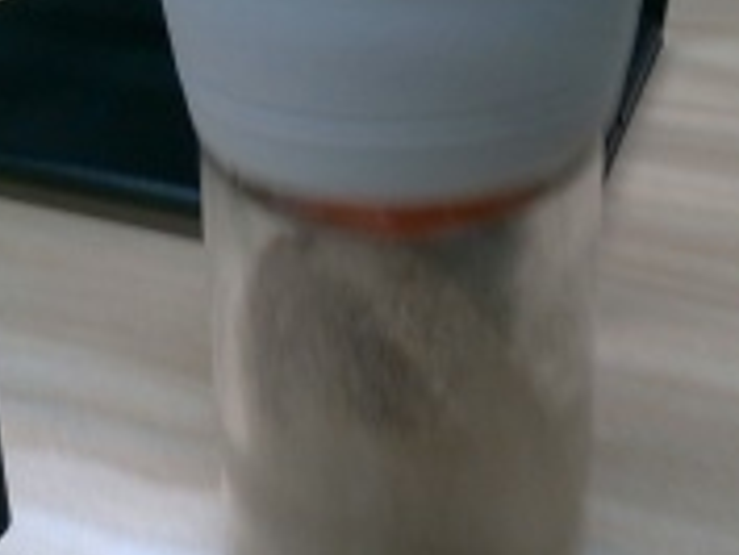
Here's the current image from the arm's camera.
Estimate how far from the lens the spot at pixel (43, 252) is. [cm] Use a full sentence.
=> Measured from the camera, the spot at pixel (43, 252) is 23 centimetres away.
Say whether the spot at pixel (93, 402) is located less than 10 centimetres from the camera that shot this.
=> No.
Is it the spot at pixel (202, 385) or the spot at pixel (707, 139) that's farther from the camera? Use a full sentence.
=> For the spot at pixel (202, 385) versus the spot at pixel (707, 139), the deeper object is the spot at pixel (707, 139).
